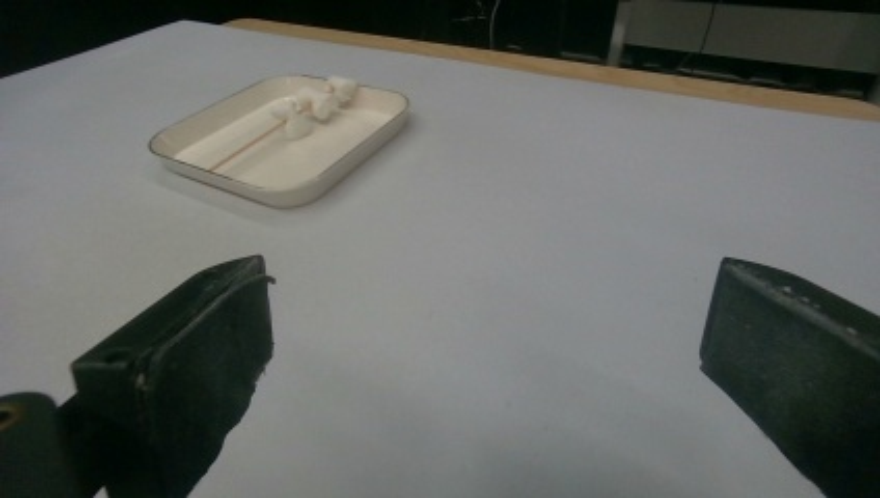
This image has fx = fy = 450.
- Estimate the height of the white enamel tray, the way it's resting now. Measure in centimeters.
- 1.9 cm
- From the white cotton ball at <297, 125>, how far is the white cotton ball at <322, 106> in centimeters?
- 3.3 cm
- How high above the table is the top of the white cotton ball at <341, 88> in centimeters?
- 2.1 cm
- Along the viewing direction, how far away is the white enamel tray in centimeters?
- 34.6 cm
